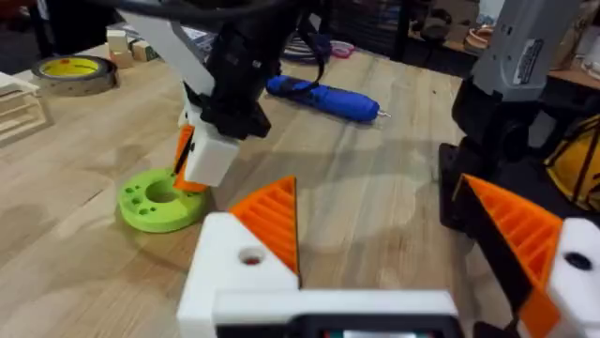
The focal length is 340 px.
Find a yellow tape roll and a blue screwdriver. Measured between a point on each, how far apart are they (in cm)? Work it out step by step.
Yellow tape roll: pixel (70, 69), depth: about 57.2 cm
Blue screwdriver: pixel (323, 98), depth: about 58.6 cm
Gap in the image plane: about 42.8 cm
Depth gap = 58.6 - 57.2 = 1.4 cm
Total distance = sqrt(gap in the image plane^2 + depth gap^2) = sqrt(42.8^2 + 1.4^2) = 42.8 cm
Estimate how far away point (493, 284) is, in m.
0.359
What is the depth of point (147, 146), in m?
0.459
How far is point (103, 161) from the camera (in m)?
0.424
